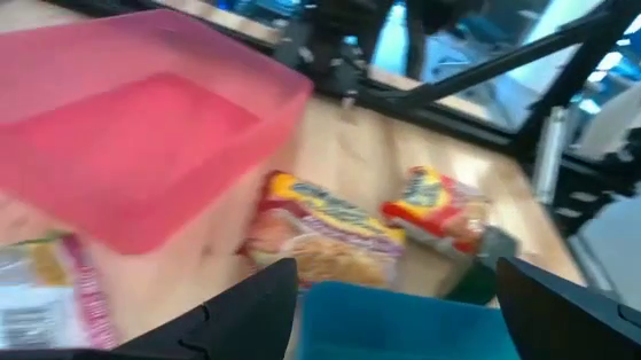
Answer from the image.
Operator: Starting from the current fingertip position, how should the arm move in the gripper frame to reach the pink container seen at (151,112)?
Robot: Left 9.2 inches; up 0.8 inches; forward 11.4 inches.
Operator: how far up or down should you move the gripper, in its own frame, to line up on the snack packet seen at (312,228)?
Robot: Down 2.1 inches.
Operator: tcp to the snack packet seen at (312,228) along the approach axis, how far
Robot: Around 6.3 inches.
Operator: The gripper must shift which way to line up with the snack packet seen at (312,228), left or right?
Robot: Left.
